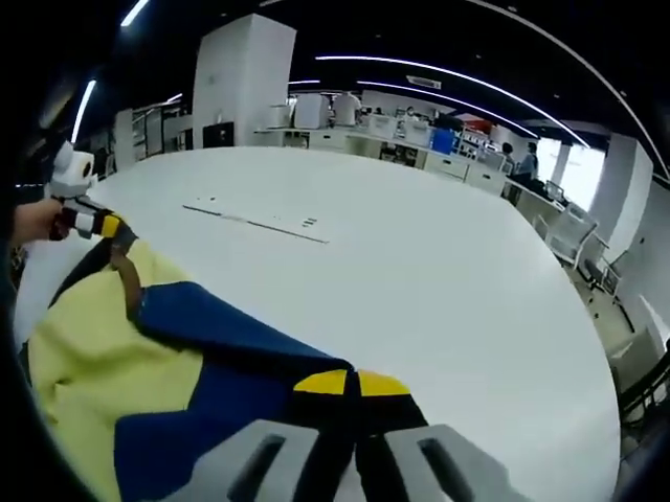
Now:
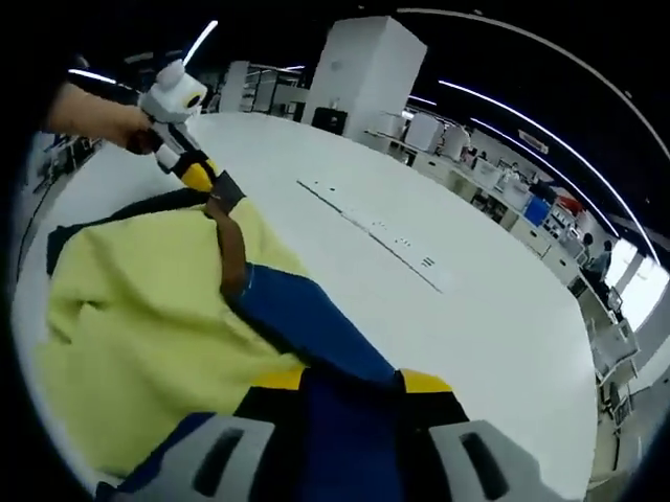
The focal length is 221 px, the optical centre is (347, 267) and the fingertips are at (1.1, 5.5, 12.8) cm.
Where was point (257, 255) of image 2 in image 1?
[149, 280]
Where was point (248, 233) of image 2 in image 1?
[141, 265]
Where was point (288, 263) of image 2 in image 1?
[173, 275]
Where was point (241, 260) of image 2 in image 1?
[137, 288]
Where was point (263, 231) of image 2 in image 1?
[154, 259]
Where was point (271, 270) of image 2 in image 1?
[159, 286]
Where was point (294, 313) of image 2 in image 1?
[183, 312]
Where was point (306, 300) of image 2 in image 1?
[189, 299]
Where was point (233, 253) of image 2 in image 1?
[130, 285]
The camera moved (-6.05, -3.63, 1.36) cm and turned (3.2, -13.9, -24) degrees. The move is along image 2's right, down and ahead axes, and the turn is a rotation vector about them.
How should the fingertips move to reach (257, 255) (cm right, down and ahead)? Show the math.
Same point in image 1: (149, 280)
Lens distortion: too large to triangulate
Estimated depth ≈ 17.2 cm
Right of the camera ≈ -7.5 cm
Down from the camera ≈ -1.0 cm
Offset = (right, down, depth) - fingertips = (-7.5, -1.0, 17.2) - (1.1, 5.5, 12.8) = (-8.6, -6.5, 4.4) cm
Between the fingers? no
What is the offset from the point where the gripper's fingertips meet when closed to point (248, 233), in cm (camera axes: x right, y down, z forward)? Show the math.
Same point in image 1: (141, 265)
Lens distortion: too large to triangulate
Estimated depth ≈ 18.9 cm
Right of the camera ≈ -9.2 cm
Down from the camera ≈ -3.2 cm
Offset = (right, down, depth) - fingertips = (-9.2, -3.2, 18.9) - (1.1, 5.5, 12.8) = (-10.3, -8.7, 6.1) cm
Between the fingers? no
